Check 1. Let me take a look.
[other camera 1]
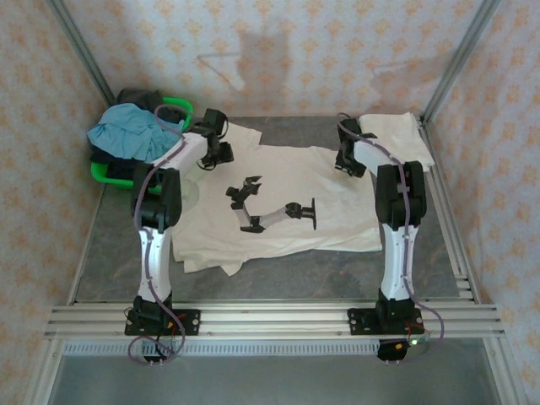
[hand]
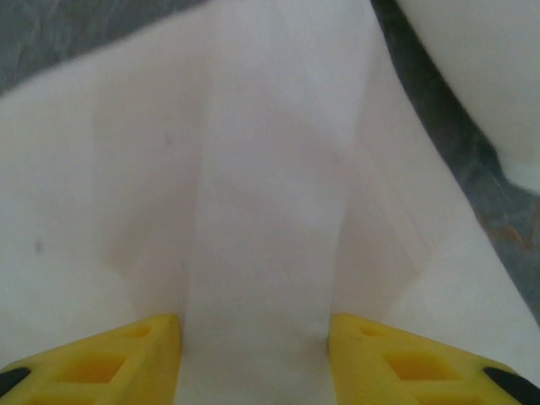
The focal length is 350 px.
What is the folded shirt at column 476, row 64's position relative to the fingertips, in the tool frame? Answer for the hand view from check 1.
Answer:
47 mm to the right, then 65 mm up, then 10 mm forward
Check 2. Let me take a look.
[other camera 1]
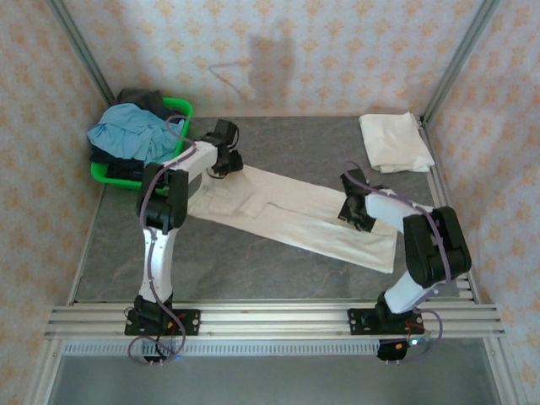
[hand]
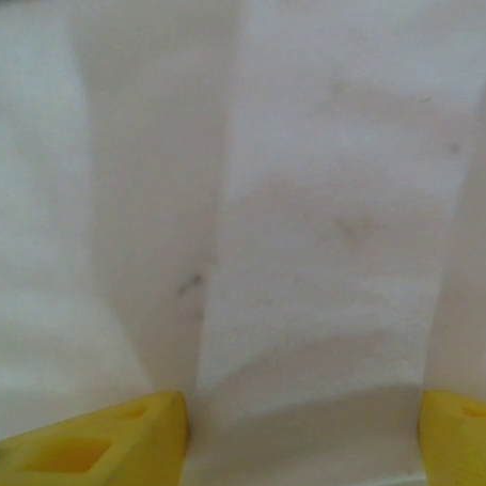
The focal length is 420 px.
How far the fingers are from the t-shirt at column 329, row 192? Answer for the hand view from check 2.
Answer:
49 mm
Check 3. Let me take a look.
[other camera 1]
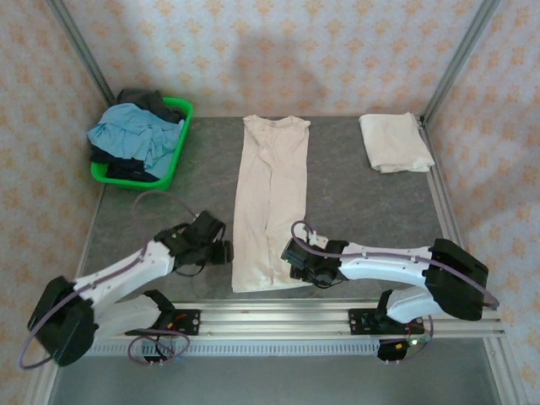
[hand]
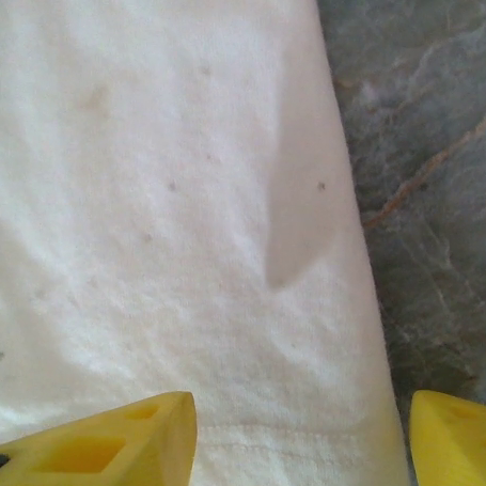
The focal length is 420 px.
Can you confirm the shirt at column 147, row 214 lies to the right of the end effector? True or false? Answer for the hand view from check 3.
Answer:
false
